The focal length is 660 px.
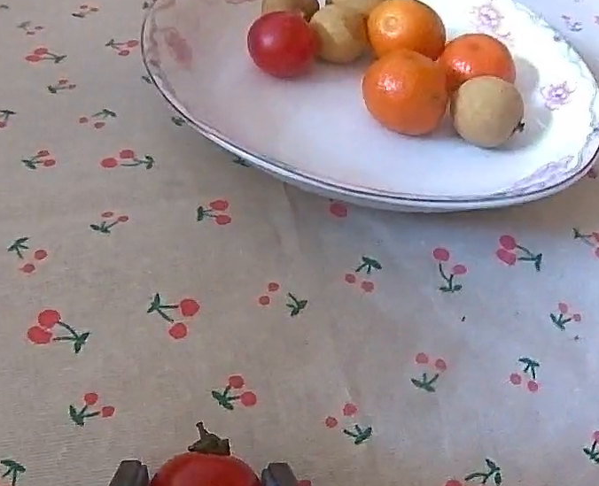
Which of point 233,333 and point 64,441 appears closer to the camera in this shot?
point 64,441

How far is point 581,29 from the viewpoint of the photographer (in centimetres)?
35.3

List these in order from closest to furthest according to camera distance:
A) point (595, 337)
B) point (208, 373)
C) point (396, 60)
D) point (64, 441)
point (64, 441)
point (208, 373)
point (595, 337)
point (396, 60)

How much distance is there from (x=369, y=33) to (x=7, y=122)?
15.4 centimetres

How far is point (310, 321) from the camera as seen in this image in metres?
0.20

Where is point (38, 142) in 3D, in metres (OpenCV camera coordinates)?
(-0.099, -0.041, 0.240)

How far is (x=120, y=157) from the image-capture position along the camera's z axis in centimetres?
23.9

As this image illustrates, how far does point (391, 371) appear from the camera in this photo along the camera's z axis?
196mm

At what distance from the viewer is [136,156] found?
24.1cm

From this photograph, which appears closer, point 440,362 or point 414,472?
point 414,472

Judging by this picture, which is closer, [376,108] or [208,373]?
[208,373]

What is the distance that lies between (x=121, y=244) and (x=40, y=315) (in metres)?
0.04

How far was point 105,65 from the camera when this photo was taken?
278 mm

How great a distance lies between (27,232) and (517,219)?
177mm

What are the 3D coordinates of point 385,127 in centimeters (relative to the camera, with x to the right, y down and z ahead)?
(3.5, -4.6, 26.0)

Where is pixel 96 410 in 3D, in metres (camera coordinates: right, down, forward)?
(-0.056, 0.046, 0.174)

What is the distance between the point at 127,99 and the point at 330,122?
83mm

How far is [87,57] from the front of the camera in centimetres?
28.2

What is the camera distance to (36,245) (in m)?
0.21

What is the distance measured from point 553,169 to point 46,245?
177 millimetres

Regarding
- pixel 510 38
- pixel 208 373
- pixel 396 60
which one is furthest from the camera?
pixel 510 38

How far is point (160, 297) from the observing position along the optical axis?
0.20m

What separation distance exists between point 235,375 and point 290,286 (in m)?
0.04
